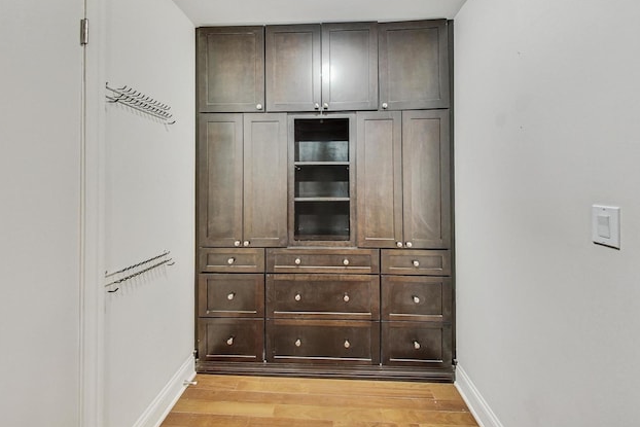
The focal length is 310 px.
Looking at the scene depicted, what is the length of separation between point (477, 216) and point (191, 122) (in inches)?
81.9

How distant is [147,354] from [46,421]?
22.7 inches

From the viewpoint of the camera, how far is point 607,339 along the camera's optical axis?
965 millimetres

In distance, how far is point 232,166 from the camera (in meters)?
2.32

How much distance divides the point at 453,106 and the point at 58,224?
2.38m

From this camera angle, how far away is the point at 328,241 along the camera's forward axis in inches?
91.3

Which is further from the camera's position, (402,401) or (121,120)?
(402,401)

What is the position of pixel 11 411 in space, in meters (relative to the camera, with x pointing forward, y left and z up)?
(1.04, 1.04, -0.67)

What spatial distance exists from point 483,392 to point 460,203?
117 centimetres

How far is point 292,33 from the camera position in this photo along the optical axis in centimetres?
229

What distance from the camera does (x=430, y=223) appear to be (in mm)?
2246

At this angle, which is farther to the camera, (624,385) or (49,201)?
(49,201)

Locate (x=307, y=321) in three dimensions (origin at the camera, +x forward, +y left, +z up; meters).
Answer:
(2.32, 0.10, -0.81)

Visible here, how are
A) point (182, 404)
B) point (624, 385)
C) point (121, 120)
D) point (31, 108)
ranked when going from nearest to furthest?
1. point (624, 385)
2. point (31, 108)
3. point (121, 120)
4. point (182, 404)

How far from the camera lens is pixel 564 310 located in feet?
3.78

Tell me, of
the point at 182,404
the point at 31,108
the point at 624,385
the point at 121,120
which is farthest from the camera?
the point at 182,404

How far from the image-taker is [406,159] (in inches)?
88.4

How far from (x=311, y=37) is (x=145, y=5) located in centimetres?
108

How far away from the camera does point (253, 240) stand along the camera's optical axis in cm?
232

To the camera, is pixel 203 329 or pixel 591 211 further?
pixel 203 329

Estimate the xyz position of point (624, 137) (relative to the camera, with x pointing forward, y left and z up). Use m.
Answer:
(0.90, -0.89, 0.22)

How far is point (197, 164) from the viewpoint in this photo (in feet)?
7.63

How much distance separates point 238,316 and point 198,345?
1.25ft
